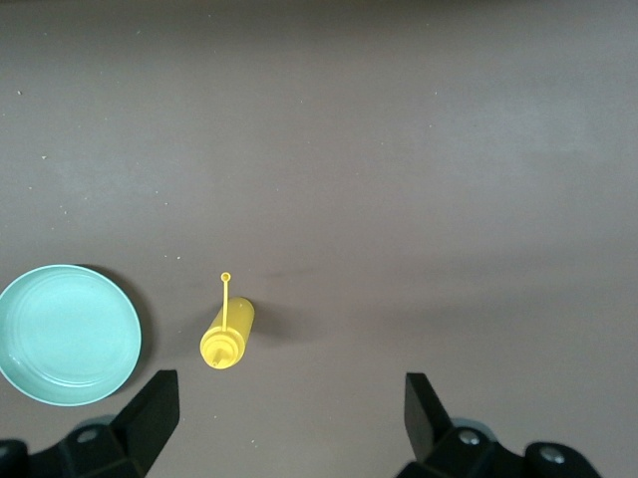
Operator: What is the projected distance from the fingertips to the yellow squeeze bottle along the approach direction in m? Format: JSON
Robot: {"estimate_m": 0.235}
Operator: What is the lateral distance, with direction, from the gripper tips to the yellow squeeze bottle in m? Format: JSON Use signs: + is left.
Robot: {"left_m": 0.091}
